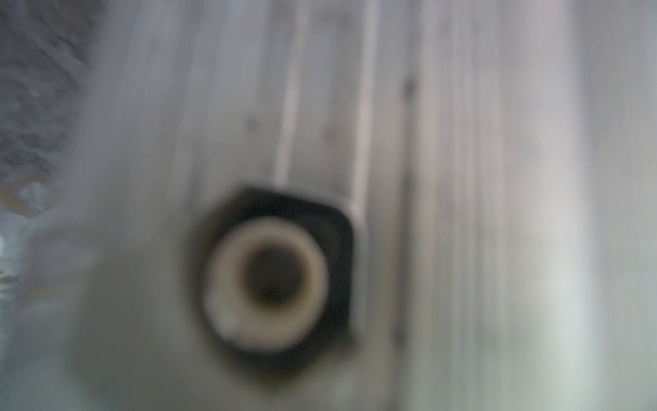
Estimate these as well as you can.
Query: Report the depth value at pixel x=336, y=337.
Result: 11 centimetres.
